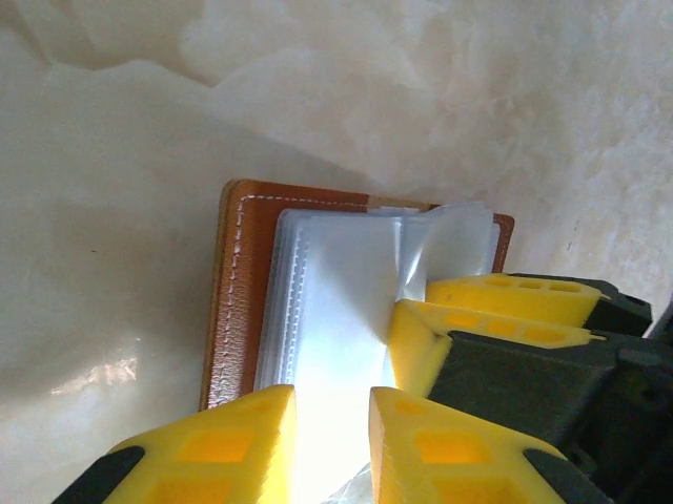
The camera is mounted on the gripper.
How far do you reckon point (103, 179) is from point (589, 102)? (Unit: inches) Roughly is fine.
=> approx 10 in
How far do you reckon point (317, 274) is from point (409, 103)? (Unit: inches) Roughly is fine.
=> approx 3 in
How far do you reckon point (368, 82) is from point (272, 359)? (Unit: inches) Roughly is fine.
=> approx 4 in
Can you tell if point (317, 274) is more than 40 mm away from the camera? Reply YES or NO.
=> YES
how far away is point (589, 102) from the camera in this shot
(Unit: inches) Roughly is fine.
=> It's about 9 in away.
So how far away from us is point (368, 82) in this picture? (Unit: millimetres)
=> It's 134 mm away.
